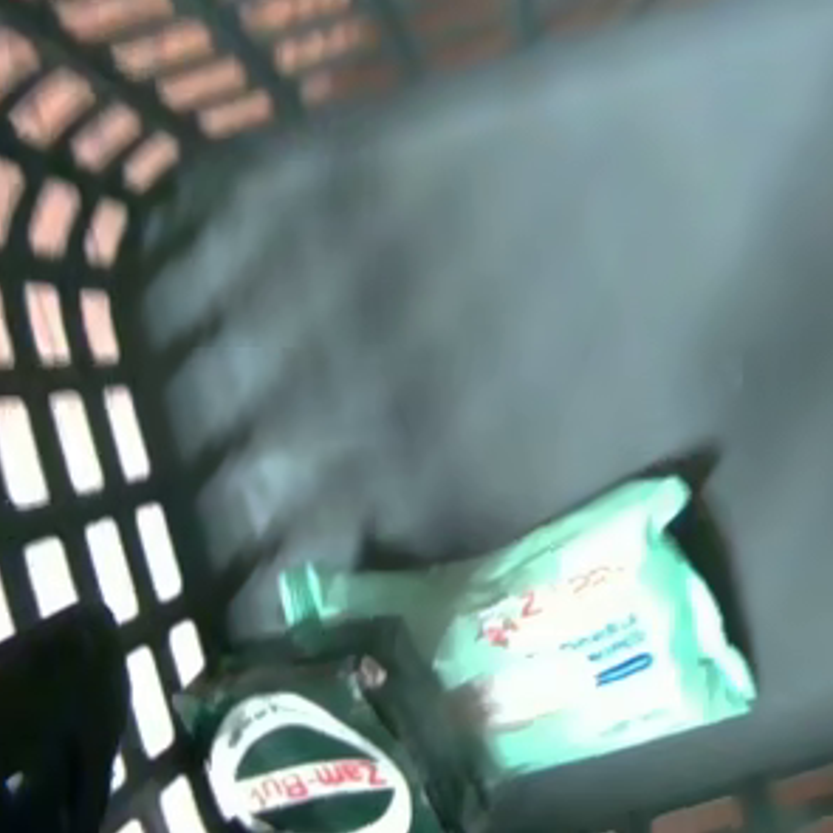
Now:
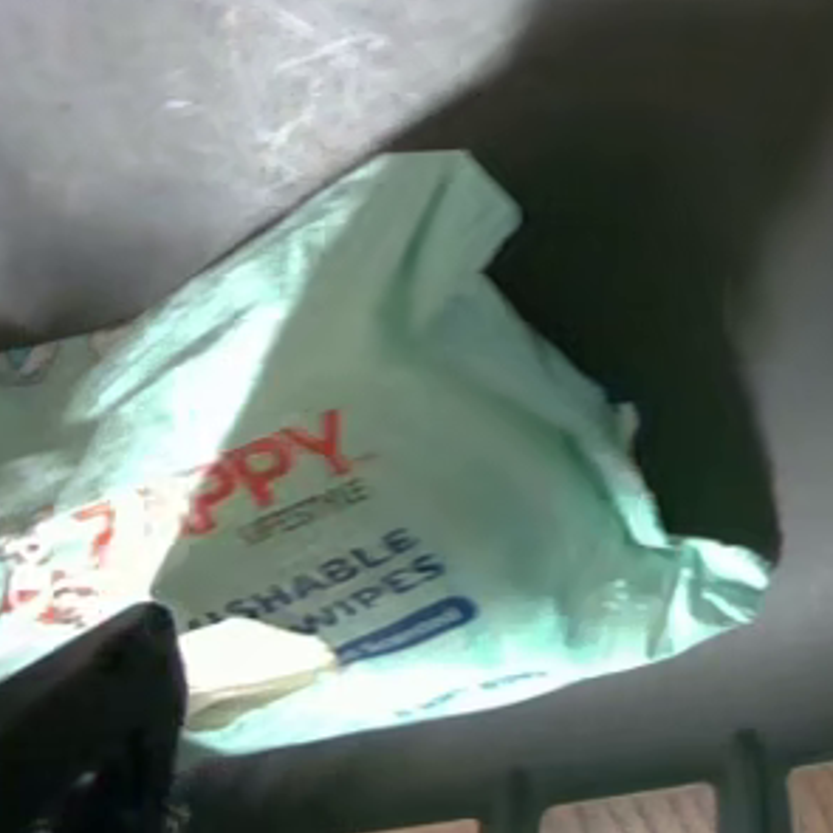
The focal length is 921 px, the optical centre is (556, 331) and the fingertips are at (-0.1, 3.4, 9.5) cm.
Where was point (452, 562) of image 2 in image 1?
[648, 635]
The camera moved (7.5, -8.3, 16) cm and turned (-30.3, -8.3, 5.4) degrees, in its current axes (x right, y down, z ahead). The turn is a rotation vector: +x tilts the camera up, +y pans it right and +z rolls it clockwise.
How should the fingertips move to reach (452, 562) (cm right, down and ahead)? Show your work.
Match in image 1: (648, 635)
Lens distortion: small
With the camera's turn undone = (648, 635) rotated by (30.3, 8.3, -5.4) degrees = (789, 119)
Disparity in y = 119 - 562 = -443 px
Pixels from centre = 119 - 331 = -212 px
Depth = (focal length * move down - pixels from centre * move ahead) / disparity = (921 * (-8.3) - (-212) * 16) / (-443) = (-7644.3 - (-3392)) / (-443) = -4252.3 / (-443) = 9.6 cm
Right of the camera = (x - centre x) * depth / focal length = (452 - 556) * 9.6 / 921 = -1.1 cm
Down from the camera = (y - centre y) * depth / focal length = (562 - 331) * 9.6 / 921 = 2.4 cm
Offset = (right, down, depth) - fingertips = (-1.1, 2.4, 9.6) - (-0.1, 3.4, 9.5) = (-1.0, -1.0, 0.1) cm
Between the fingers? yes
